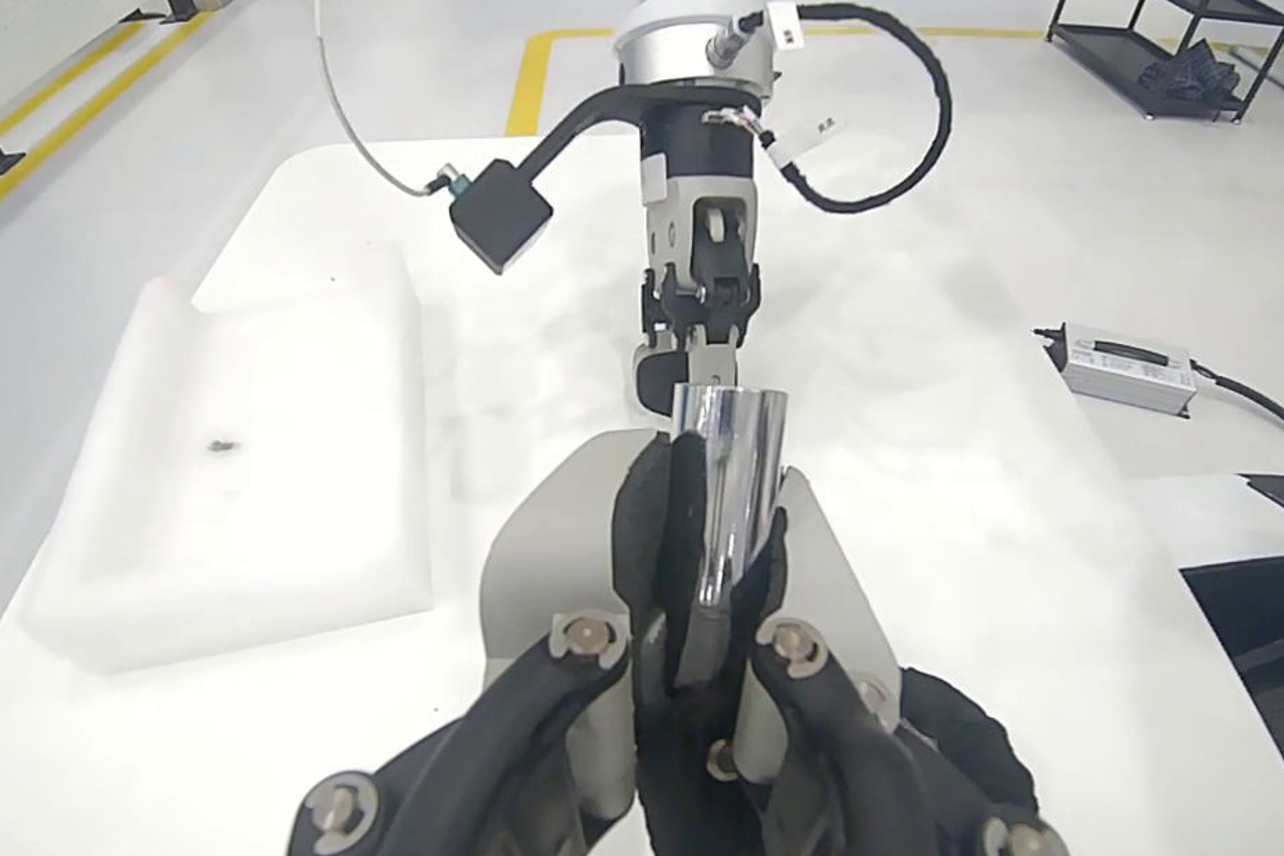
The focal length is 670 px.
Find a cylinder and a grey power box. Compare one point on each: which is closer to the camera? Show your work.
Cylinder: at (739, 425), depth: about 10.7 cm
Grey power box: at (1097, 364), depth: about 128.5 cm
Comparison: 10.7 < 128.5
Closer to the camera: cylinder
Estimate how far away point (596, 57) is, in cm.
249.0
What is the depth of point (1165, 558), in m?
0.339
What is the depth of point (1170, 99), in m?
2.210
